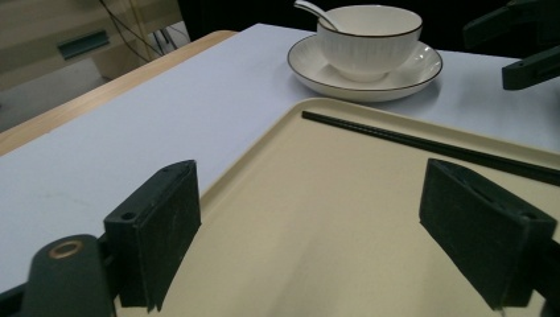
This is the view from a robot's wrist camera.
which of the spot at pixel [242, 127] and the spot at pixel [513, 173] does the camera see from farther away The spot at pixel [242, 127].
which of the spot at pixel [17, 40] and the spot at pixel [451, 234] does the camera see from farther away The spot at pixel [17, 40].
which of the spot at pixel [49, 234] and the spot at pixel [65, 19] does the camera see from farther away The spot at pixel [65, 19].
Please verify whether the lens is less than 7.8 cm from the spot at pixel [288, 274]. Nope.
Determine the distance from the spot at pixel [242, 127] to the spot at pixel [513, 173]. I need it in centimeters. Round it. Approx. 24 cm.
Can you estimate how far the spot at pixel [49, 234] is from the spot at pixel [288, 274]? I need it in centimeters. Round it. Approx. 18 cm.
